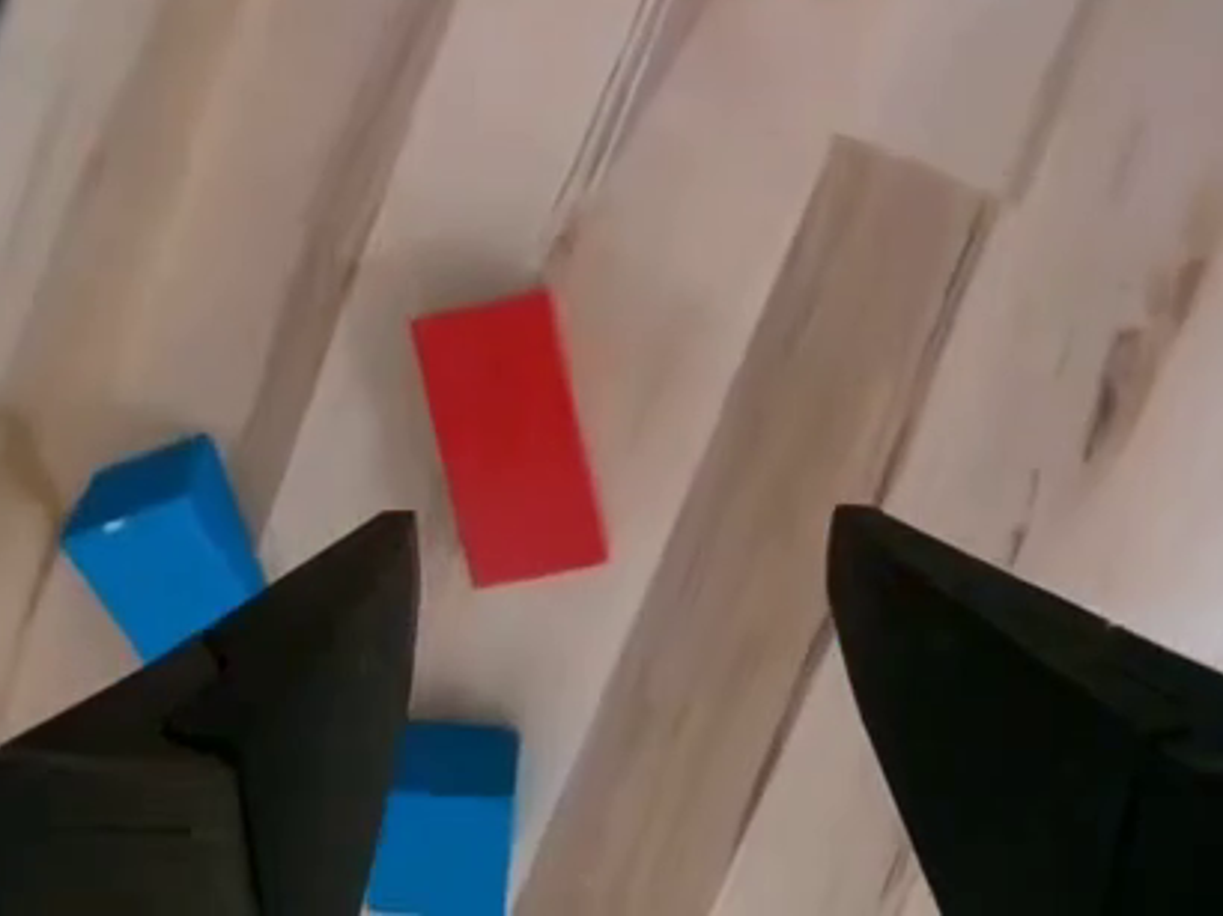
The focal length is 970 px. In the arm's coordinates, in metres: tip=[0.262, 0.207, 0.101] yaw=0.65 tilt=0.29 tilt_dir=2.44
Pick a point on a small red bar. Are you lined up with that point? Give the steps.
Small red bar: at (511, 434)
Spot straight below the gripper: (624, 431)
Gap right in the image: about -0.024 m
Gap up in the image: about 0.000 m
Image right, in the arm's axes = (cos(yaw), sin(yaw)) = (cos(0.65), sin(0.65)) = (0.796, 0.605)
Image up, in the arm's axes = (-sin(yaw), cos(yaw)) = (-0.605, 0.796)
Move = gap right * image right + gap up * image up = -0.024 * (0.796, 0.605) + 0.000 * (-0.605, 0.796) = (-0.019, -0.015) m
Goal = tip + move = (0.262, 0.207) + (-0.019, -0.015) = (0.243, 0.192) m
Distance to move = sqrt((-0.019)^2 + (-0.015)^2) = 0.024 m
Lined up (within 0.02 m)? 0.024 >= 0.02, so no
